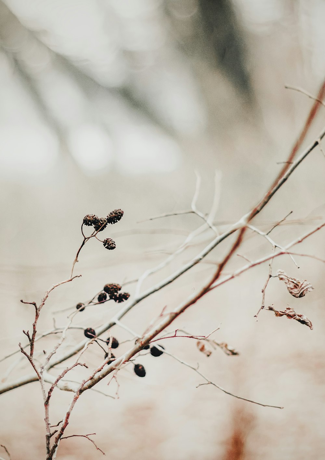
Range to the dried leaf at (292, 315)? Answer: Roughly 353 millimeters.
